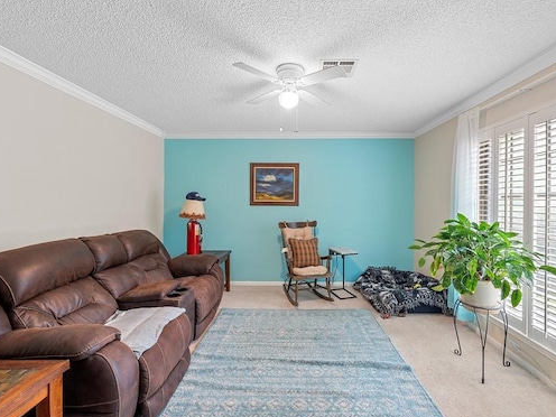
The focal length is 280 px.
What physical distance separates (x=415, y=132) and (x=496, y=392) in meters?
3.61

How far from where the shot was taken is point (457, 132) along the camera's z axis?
10.3ft

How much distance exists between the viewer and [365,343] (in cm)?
272

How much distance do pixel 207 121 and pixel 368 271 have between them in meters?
3.34

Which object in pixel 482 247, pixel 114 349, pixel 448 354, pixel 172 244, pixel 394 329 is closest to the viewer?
pixel 114 349

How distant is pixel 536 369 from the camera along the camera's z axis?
218 cm

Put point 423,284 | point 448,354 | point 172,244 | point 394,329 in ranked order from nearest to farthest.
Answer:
point 448,354
point 394,329
point 423,284
point 172,244

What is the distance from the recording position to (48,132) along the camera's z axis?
257 cm

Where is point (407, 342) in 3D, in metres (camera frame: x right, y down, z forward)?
(1.28, 1.32, 2.76)

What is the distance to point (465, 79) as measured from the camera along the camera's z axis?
2487 mm

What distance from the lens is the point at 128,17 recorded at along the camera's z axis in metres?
1.72

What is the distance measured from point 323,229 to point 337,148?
1.36 meters

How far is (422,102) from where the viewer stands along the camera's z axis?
313 centimetres

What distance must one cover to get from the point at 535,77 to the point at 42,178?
4.18m

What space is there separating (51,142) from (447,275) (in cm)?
355

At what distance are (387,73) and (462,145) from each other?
4.49ft

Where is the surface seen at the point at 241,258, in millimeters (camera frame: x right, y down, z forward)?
(-590, 824, 4745)

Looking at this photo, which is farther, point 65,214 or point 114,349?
point 65,214

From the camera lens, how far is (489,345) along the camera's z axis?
105 inches

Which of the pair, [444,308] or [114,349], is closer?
[114,349]

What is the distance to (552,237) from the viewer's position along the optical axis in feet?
6.97

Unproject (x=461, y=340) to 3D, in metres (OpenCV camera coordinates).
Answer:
(1.85, 1.32, 2.79)

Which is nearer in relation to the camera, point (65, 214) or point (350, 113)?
point (65, 214)
